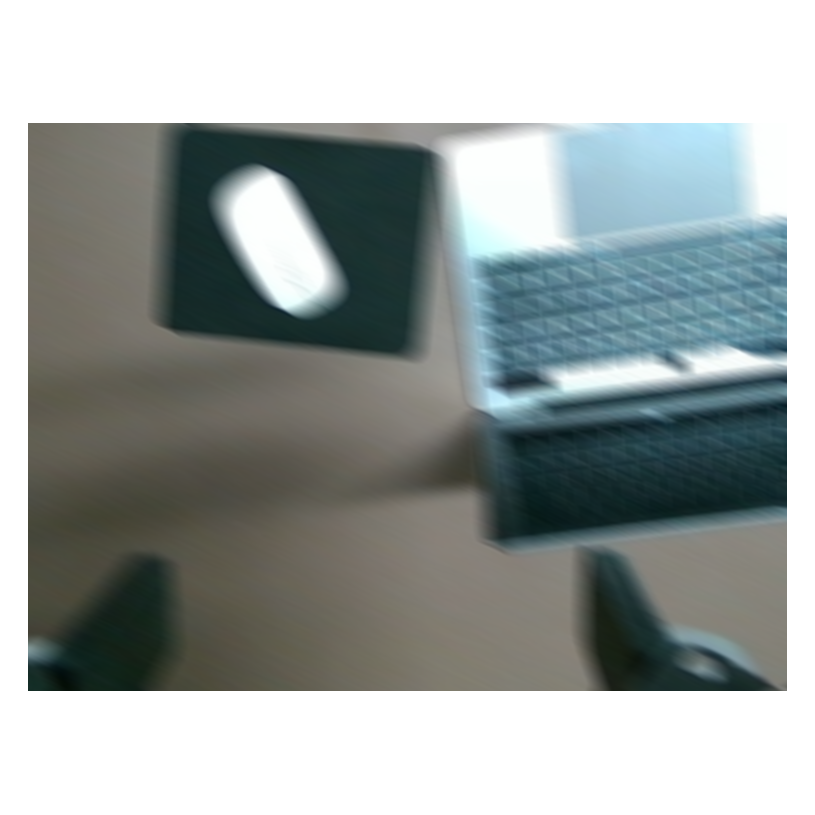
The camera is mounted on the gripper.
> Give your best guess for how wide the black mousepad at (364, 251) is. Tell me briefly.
Around 0.205 m across.
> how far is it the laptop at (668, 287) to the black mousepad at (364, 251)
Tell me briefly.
Close to 0.231 m.
